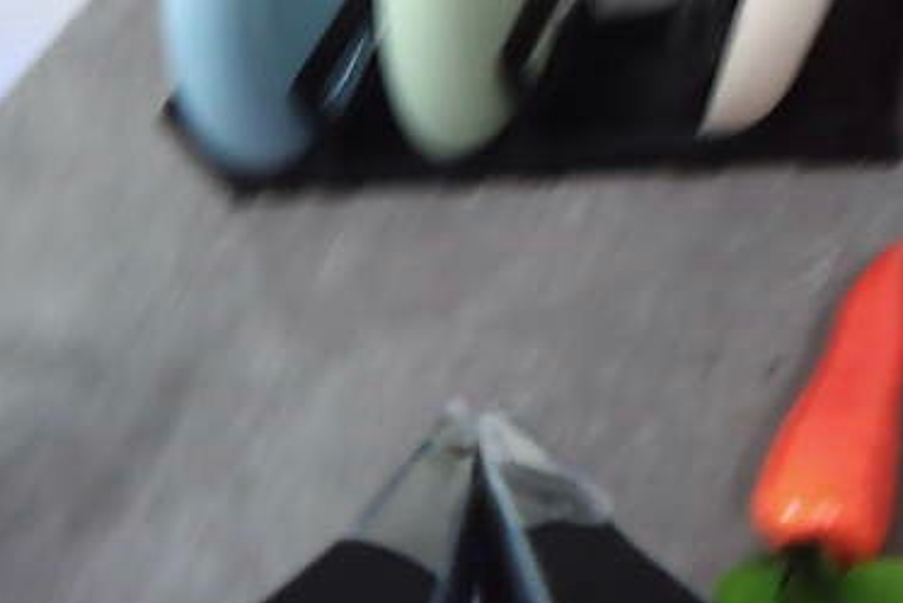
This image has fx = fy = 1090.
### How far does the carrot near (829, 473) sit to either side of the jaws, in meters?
right by 0.111 meters

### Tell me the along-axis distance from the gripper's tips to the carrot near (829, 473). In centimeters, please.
17.8 centimeters

